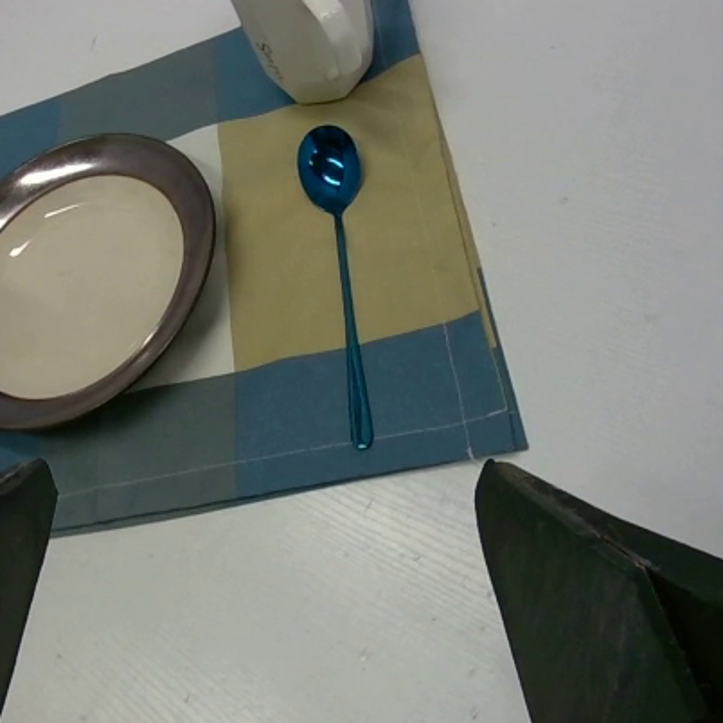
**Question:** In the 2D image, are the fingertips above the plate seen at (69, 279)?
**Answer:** No.

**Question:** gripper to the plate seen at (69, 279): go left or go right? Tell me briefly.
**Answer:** Left, judging by the image.

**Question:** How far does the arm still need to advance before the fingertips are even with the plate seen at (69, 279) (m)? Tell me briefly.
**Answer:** Roughly 0.284 m ahead of the tips.

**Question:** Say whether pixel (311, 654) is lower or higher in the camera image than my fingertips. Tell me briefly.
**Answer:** In the camera image, pixel (311, 654) appears lower than the fingertips.

